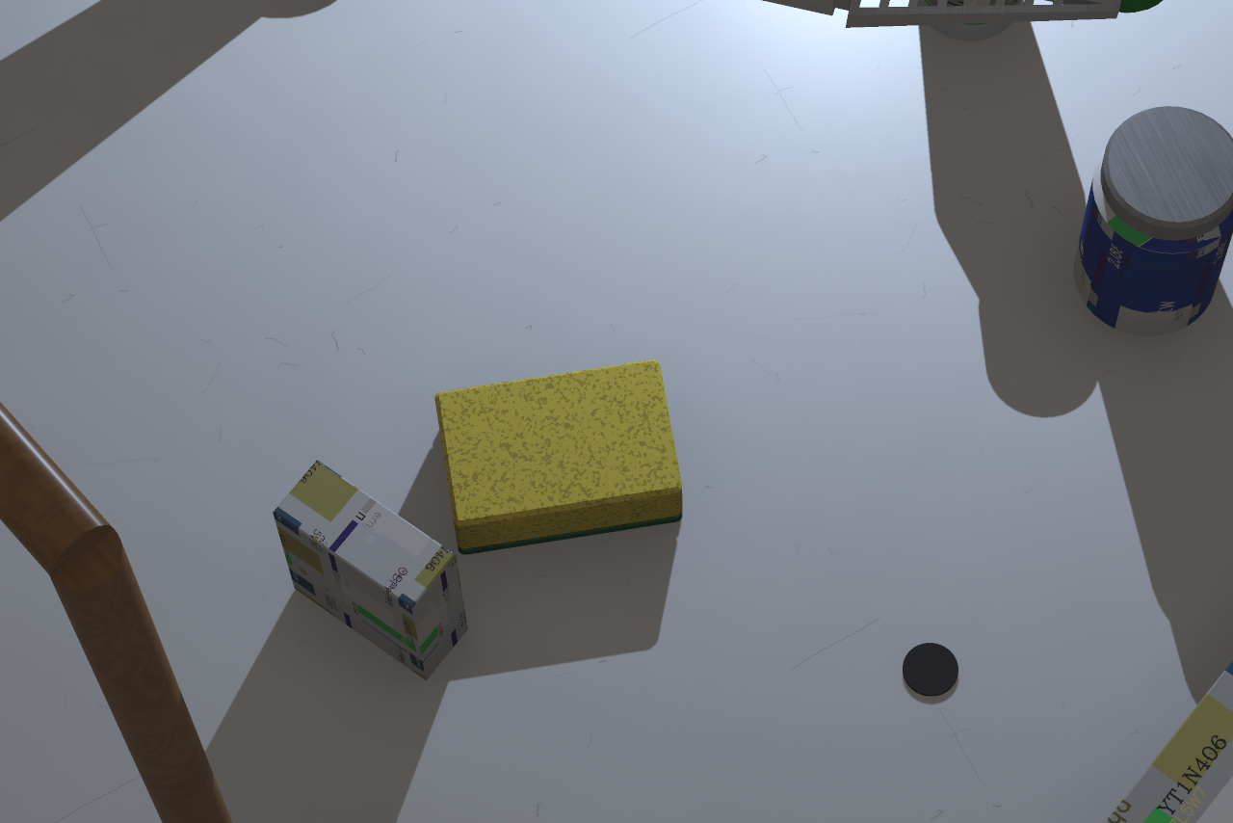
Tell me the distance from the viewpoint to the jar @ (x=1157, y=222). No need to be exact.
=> About 1.5 m
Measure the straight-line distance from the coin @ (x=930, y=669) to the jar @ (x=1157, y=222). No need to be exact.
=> About 0.2 m
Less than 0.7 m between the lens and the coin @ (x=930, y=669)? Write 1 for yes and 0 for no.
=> 0
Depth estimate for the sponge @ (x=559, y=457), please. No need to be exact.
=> About 1.5 m
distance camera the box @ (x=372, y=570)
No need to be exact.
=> About 1.4 m
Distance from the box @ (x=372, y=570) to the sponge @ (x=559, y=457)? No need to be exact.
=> About 0.1 m
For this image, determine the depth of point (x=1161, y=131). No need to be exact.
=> About 1.5 m
